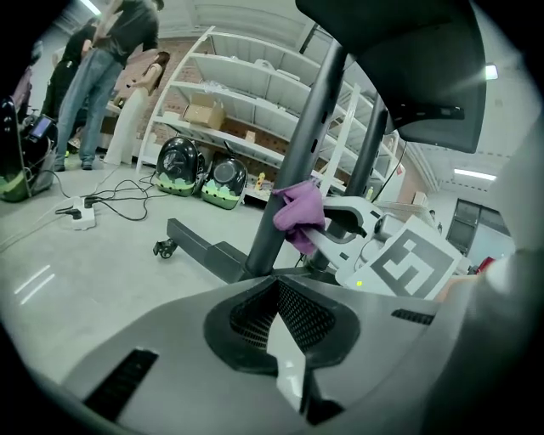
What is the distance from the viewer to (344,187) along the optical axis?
1384 mm

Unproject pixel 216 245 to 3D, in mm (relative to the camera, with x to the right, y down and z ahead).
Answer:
(-120, 62, 252)

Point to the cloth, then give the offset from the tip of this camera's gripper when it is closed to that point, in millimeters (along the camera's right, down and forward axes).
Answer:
(299,213), offset (25, -55, 54)

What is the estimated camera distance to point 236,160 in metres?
0.98

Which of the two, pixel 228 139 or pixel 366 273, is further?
pixel 228 139

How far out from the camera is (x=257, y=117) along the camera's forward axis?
1.30 metres

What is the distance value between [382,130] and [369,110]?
191.1 cm

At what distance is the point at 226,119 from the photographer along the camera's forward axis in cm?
145.9

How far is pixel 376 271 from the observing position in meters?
0.09

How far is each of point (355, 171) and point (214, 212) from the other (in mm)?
803

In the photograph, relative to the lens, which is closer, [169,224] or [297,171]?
[297,171]

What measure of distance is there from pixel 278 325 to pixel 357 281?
278mm

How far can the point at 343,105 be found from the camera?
144.1cm

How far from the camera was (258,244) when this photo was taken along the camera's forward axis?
21.0 centimetres

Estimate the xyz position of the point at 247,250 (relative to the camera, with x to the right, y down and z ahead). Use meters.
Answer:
(-0.115, 0.154, 0.549)

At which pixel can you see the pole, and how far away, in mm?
[299, 153], 173 mm

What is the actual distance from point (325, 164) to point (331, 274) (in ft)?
6.33

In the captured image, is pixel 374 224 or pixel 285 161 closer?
pixel 374 224

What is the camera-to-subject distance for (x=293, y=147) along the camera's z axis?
6.91 inches
